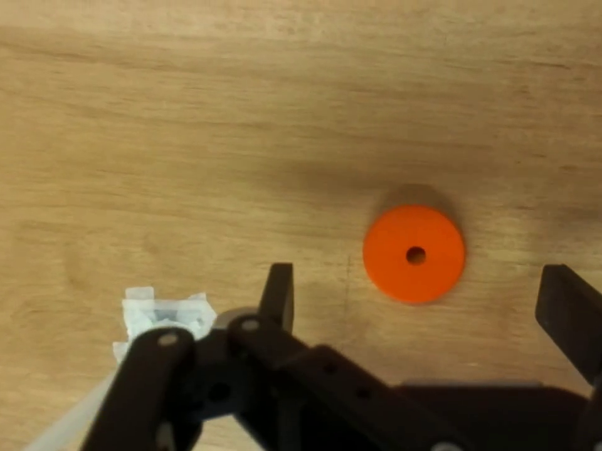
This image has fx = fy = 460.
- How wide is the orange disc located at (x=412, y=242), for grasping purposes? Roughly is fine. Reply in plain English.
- 37 mm
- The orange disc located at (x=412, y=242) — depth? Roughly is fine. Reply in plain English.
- 168 mm from the camera.
